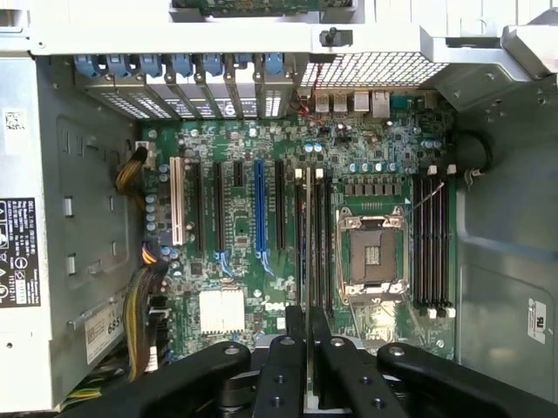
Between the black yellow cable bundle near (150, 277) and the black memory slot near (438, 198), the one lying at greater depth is the black memory slot.
